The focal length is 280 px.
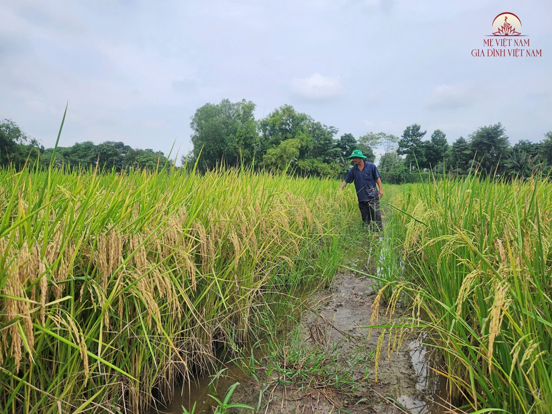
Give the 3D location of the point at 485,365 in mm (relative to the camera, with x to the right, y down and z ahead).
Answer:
(1051, 797, 1392)

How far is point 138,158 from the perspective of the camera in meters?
3.68

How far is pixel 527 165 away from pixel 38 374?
3.55m

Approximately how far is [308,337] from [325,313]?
20.3 inches

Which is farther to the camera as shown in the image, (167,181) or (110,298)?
(167,181)

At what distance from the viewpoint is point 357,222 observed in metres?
6.55

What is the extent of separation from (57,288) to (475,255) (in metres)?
2.15

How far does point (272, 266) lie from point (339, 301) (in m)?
1.03

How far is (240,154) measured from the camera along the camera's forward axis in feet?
9.77

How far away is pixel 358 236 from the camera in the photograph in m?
5.11

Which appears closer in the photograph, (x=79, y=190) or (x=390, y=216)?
(x=79, y=190)

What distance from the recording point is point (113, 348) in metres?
1.29

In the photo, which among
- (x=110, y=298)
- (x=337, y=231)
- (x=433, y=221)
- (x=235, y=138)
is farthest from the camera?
(x=235, y=138)

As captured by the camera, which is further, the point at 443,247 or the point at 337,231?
the point at 337,231

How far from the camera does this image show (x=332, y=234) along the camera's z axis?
329 centimetres

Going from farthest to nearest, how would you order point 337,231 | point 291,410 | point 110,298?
point 337,231 > point 291,410 > point 110,298

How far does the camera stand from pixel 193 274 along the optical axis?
164 centimetres

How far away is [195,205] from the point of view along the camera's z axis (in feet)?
6.35

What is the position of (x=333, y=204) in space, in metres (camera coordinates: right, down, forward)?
(1.27, -0.06, 6.08)

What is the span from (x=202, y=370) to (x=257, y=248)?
3.34ft

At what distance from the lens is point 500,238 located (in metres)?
1.63

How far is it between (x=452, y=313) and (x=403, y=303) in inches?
77.1

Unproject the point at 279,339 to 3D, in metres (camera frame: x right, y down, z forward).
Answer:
(0.03, 1.12, 2.34)
